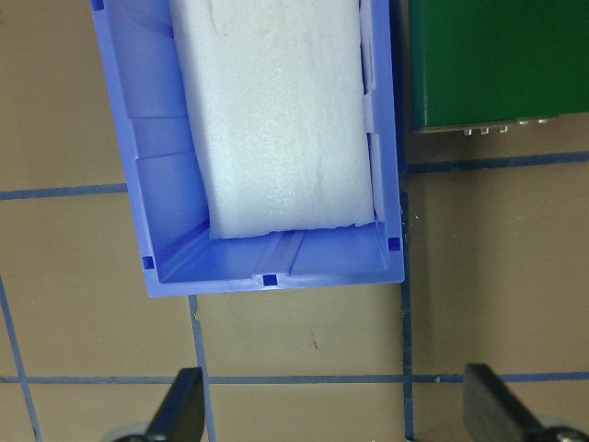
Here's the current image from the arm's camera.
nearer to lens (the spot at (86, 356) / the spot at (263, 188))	the spot at (263, 188)
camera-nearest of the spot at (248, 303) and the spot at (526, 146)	the spot at (526, 146)
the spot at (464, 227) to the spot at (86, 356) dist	462 millimeters
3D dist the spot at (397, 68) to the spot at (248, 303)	290 millimeters
